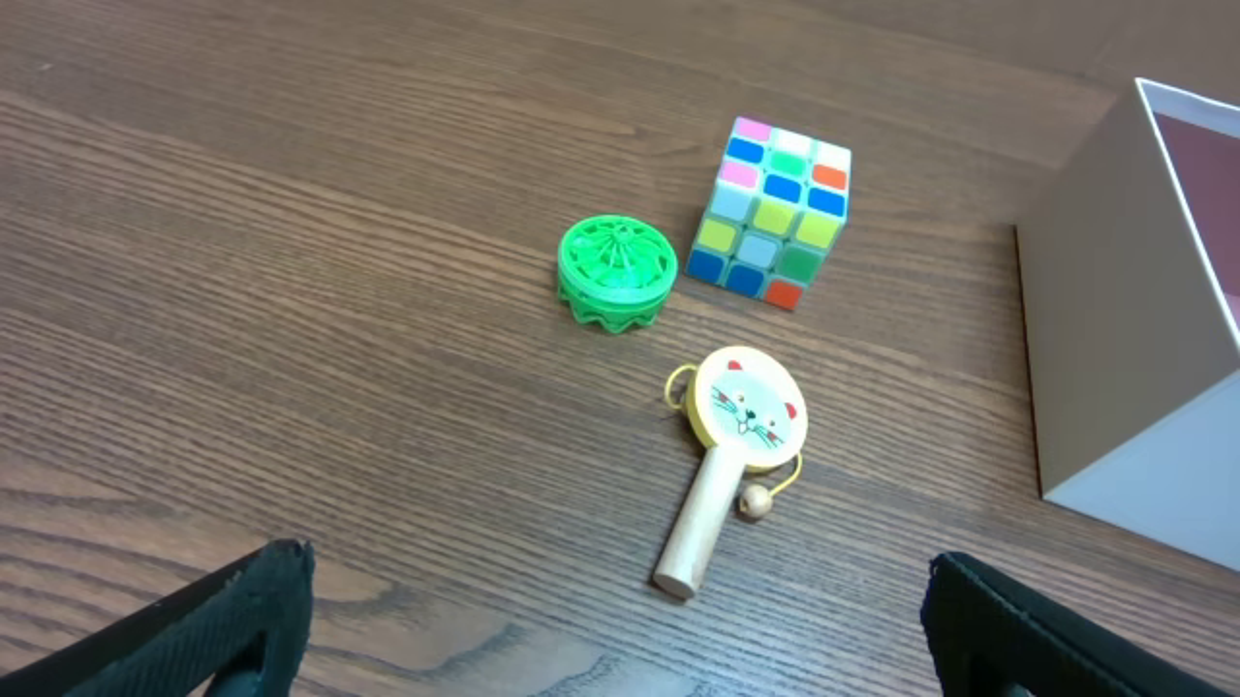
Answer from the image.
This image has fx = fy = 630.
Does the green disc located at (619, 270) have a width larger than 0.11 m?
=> No
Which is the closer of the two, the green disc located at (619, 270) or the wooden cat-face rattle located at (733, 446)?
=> The wooden cat-face rattle
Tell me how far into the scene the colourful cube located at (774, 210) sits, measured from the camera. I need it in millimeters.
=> 260 mm
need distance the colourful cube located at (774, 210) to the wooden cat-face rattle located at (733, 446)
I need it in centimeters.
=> 10.0 cm
